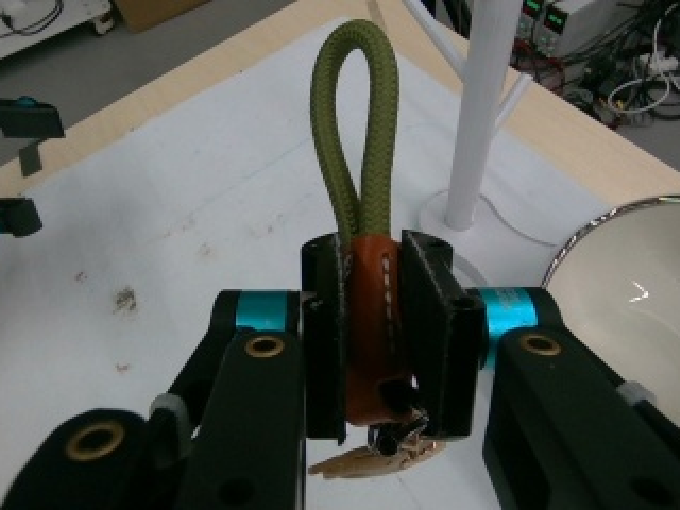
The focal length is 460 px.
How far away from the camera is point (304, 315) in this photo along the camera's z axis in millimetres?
78

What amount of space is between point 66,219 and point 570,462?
0.452m

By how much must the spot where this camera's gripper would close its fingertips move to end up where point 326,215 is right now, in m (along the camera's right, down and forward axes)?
(-0.016, -0.038, 0.261)

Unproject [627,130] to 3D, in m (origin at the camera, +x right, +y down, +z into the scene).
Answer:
(0.737, -0.319, 1.200)

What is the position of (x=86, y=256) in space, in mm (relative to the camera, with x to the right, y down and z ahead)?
(-216, 1, 384)

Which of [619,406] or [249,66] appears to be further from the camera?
[249,66]

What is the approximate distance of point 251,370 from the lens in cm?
6.2

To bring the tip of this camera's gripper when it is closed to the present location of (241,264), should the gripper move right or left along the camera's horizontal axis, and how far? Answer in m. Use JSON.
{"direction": "left", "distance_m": 0.083}

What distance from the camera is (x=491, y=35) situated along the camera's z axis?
203 mm

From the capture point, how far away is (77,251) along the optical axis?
0.388m

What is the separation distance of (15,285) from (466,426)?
419 millimetres

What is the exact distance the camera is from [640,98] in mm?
1231

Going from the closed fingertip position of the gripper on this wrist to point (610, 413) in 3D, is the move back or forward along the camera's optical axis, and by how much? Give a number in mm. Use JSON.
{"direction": "back", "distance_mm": 56}

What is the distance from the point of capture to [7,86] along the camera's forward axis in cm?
159.8

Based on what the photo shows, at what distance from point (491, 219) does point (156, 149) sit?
0.312m

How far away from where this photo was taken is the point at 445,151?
15.41 inches

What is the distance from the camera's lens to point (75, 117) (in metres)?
1.464

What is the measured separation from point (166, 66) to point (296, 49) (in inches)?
49.18

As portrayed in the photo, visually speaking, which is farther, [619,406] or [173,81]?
[173,81]

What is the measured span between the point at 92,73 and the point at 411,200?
1.622 metres

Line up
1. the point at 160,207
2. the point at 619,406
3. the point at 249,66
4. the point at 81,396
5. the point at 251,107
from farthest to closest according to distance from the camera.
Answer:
1. the point at 249,66
2. the point at 251,107
3. the point at 160,207
4. the point at 81,396
5. the point at 619,406

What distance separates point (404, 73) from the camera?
1.467ft

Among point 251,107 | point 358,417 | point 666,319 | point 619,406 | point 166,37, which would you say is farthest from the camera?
point 166,37

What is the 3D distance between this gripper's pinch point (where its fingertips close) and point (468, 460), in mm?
210

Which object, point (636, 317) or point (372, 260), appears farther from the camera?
point (636, 317)

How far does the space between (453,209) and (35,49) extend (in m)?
1.979

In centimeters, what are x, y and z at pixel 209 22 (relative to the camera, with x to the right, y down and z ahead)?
(-46.8, -83.4, 163.1)
